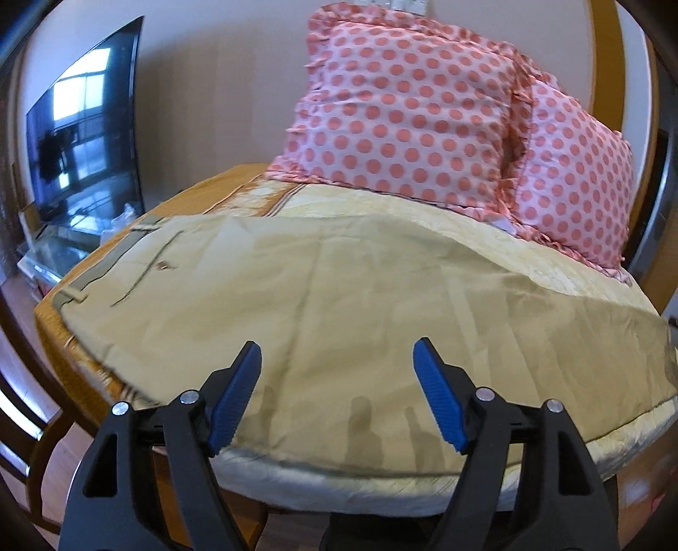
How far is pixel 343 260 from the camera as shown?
0.26 metres

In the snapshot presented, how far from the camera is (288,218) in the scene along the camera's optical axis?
31.0cm

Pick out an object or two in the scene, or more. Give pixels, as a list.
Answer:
- TV [85, 140]

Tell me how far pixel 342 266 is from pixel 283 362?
120 mm

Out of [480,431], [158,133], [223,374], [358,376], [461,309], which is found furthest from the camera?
[158,133]

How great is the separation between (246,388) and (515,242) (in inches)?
18.29

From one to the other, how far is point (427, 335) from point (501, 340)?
0.245 feet

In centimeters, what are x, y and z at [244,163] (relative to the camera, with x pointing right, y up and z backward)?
(-25.4, 30.5, -62.8)

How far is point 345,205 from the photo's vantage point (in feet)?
1.30

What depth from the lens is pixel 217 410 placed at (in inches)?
2.58

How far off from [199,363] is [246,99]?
2.155ft

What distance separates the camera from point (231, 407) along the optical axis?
2.92 inches

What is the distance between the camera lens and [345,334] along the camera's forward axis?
0.619 feet

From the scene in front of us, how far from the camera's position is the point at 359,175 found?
46.4cm

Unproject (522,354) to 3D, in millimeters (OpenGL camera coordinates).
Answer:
(163, -70, -182)

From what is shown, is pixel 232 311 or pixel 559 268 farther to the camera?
pixel 559 268

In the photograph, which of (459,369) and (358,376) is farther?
(358,376)

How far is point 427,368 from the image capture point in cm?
9.7
